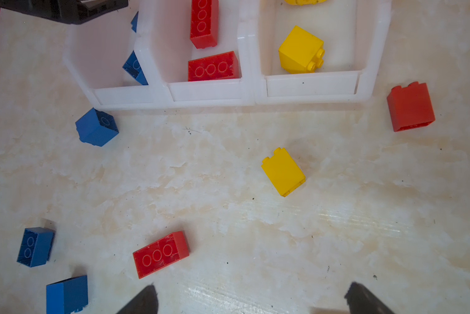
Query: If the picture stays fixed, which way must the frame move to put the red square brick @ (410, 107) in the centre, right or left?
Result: Right.
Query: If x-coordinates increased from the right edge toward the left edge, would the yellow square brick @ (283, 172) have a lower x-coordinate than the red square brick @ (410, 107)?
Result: No.
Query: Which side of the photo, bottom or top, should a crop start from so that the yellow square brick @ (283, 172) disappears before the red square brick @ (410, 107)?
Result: Bottom.
